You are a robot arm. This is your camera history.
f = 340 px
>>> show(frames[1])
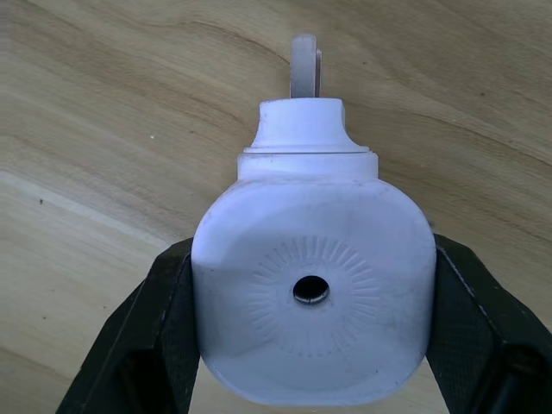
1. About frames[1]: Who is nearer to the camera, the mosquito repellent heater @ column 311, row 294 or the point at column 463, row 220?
In the comparison between the mosquito repellent heater @ column 311, row 294 and the point at column 463, row 220, the closer to the camera is the mosquito repellent heater @ column 311, row 294.
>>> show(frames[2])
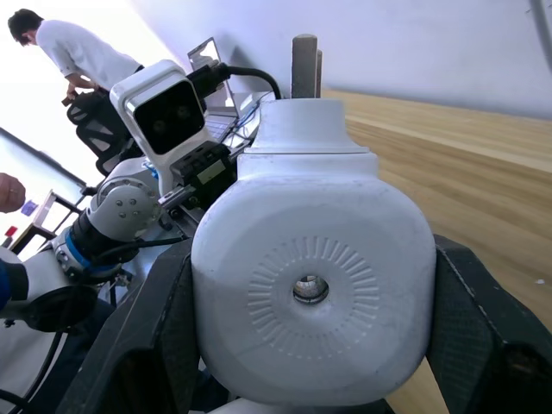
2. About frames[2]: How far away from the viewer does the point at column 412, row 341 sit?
The distance from the camera to the point at column 412, row 341 is 76 millimeters.
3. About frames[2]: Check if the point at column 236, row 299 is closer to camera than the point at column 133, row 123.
yep
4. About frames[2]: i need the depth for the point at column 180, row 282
The range from the camera to the point at column 180, row 282 is 74 millimeters.
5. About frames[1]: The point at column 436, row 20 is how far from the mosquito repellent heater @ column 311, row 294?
The distance from the mosquito repellent heater @ column 311, row 294 to the point at column 436, row 20 is 93 millimeters.
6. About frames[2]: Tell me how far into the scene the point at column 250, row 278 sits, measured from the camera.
Looking through the camera, the point at column 250, row 278 is about 74 millimeters away.
